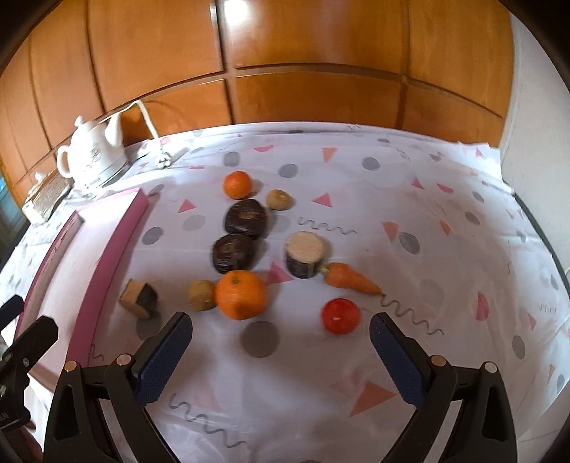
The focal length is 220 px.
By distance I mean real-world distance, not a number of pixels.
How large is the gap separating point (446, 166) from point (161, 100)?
0.640 m

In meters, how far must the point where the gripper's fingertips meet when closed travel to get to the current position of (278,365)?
0.052

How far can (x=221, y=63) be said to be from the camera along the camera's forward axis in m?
0.333

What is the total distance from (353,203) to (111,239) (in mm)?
305

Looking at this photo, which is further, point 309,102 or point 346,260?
point 309,102

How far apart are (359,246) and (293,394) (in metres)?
0.157

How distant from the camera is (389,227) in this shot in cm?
23.5

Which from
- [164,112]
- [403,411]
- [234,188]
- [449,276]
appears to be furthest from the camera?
[164,112]

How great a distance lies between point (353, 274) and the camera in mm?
183

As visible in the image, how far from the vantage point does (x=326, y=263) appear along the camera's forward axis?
0.683 ft

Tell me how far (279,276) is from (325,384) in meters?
0.105

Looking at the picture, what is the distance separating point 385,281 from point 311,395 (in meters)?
0.122

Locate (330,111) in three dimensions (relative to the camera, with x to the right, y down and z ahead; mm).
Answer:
(113, -303, 410)

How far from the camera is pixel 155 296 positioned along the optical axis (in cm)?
17.2

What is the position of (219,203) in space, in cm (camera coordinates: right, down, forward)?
(-8.1, -5.9, 28.2)

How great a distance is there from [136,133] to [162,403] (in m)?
0.618

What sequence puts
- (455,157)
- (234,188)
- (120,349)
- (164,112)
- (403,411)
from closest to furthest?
(403,411), (120,349), (234,188), (455,157), (164,112)

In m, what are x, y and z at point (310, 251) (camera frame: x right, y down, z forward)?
(0.026, 0.004, 0.189)

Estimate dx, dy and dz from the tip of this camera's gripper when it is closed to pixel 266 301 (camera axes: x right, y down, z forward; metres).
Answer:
(-0.012, 0.006, 0.041)

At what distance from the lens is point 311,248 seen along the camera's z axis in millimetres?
191

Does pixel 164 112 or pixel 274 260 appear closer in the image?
pixel 274 260

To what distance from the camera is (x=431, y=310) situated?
162mm

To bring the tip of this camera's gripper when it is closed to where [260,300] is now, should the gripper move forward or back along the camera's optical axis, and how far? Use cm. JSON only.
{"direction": "forward", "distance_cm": 3.3}

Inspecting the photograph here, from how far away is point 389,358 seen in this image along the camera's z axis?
0.262 ft

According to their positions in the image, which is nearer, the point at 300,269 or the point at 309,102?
the point at 300,269

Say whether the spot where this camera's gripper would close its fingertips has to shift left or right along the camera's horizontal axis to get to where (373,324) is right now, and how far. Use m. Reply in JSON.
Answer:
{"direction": "right", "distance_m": 0.047}

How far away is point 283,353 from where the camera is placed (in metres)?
0.152
